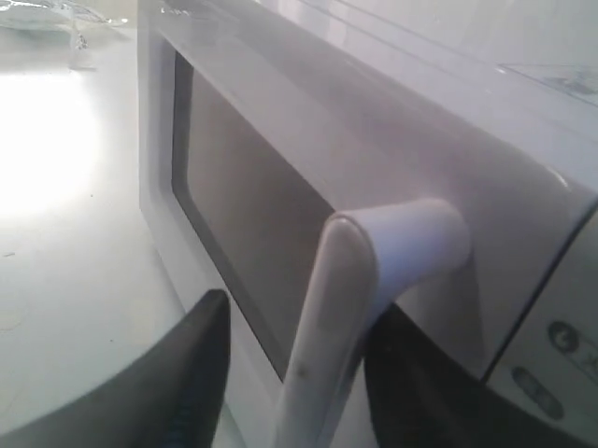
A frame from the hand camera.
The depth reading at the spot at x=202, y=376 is 3.5 in.
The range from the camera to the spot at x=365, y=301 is 3.9 in.
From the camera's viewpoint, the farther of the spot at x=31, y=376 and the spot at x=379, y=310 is the spot at x=31, y=376.
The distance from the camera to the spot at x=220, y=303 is 4.1 in.
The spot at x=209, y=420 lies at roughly 3.9 in from the camera.
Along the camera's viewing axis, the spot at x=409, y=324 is 3.9 in out.
